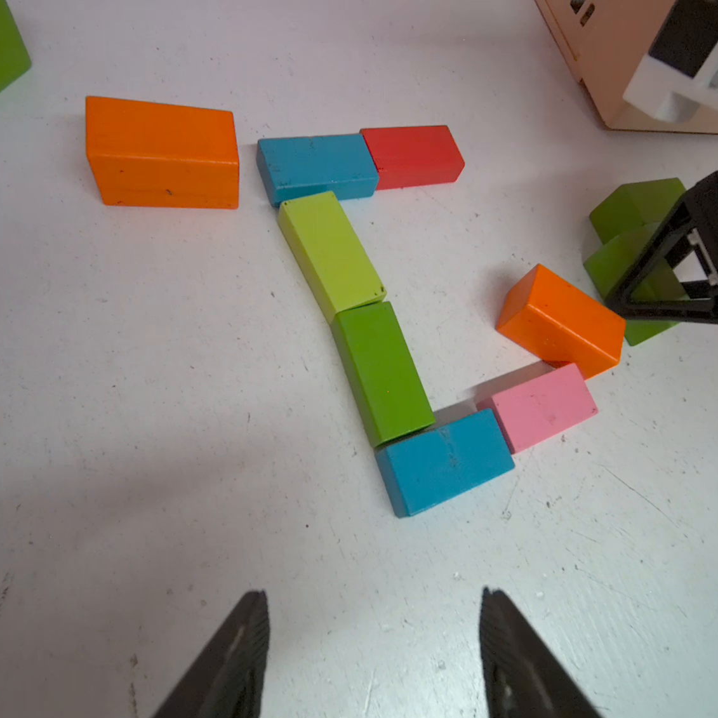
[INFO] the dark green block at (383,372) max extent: 2.4 inches.
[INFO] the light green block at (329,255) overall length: 2.4 inches.
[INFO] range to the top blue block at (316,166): 8.7 inches.
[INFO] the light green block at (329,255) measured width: 1.3 inches.
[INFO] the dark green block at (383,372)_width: 1.2 inches.
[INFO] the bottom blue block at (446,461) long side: 2.4 inches.
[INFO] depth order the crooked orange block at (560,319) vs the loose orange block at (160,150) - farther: The crooked orange block.
